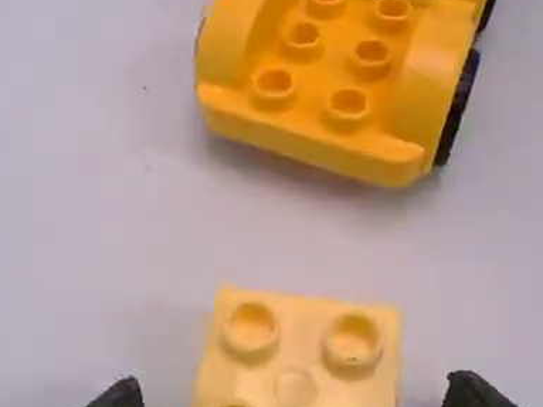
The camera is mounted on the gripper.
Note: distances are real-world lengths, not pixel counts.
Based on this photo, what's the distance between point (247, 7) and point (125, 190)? 5.0 cm
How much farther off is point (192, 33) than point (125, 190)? 2.8 cm
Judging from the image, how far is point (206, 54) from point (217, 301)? 5.6 cm
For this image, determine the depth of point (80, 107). 14.7 cm
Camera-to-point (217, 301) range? 9.4 cm
